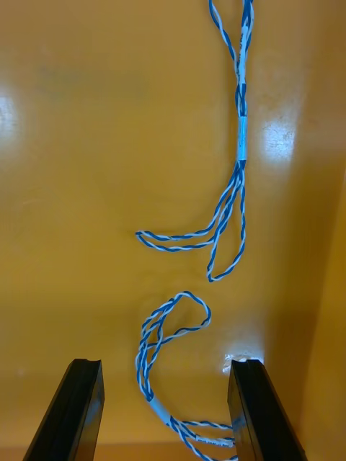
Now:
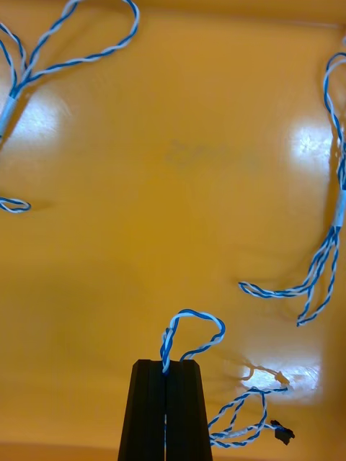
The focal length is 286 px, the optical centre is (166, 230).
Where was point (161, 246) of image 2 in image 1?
[43, 196]
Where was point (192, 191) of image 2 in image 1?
[71, 127]
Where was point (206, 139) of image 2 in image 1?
[80, 64]
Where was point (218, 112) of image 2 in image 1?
[89, 30]
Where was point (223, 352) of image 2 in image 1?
[133, 320]
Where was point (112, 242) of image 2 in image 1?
out of view
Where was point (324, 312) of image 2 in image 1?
[241, 263]
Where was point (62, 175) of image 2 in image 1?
out of view
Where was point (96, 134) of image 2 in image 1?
out of view
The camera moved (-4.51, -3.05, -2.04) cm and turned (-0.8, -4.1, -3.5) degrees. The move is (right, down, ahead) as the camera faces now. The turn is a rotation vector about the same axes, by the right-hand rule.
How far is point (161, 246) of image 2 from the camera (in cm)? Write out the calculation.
In image 1: (43, 196)
Lens distortion: small
Without the rotation = (43, 196) rotated by (0.8, 4.1, 3.5) degrees = (69, 186)
Disparity in x = 69 - 161 = -92 px
Pixels from centre = 69 - 166 = -97 px
Depth = (focal length * move right - pixels from centre * move ahead) / disparity = (286 * (-4.51) - (-97) * (-2.04)) / (-92) = (-1289.86 - 197.88) / (-92) = -1487.74 / (-92) = 16.2 cm
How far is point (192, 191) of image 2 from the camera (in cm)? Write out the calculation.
In image 1: (71, 127)
Lens distortion: small
Without the rotation = (71, 127) rotated by (0.8, 4.1, 3.5) degrees = (99, 120)
Disparity in x = 99 - 192 = -93 px
Pixels from centre = 99 - 166 = -67 px
Depth = (focal length * move right - pixels from centre * move ahead) / disparity = (286 * (-4.51) - (-67) * (-2.04)) / (-93) = (-1289.86 - 136.68) / (-93) = -1426.54 / (-93) = 15.3 cm
